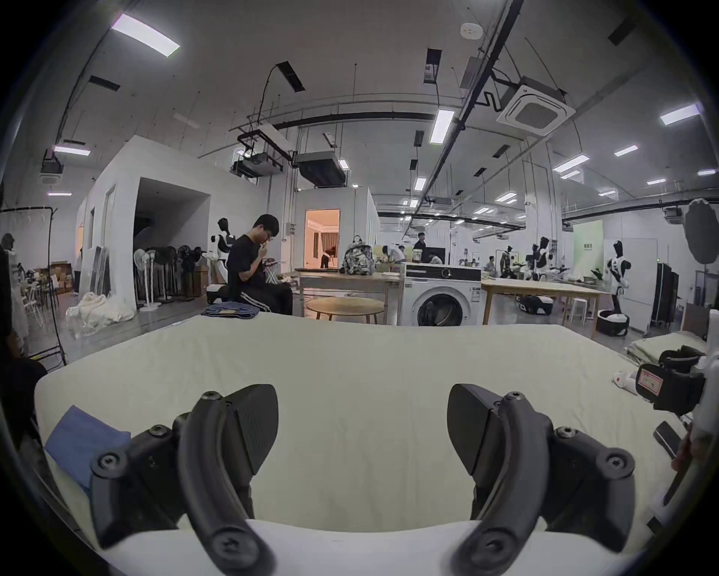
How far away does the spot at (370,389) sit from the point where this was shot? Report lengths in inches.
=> roughly 19 in
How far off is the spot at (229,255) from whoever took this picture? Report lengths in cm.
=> roughly 161 cm
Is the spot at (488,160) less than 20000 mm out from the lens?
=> yes
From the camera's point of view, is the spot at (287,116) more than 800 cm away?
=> no
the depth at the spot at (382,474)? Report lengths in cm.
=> roughly 24 cm
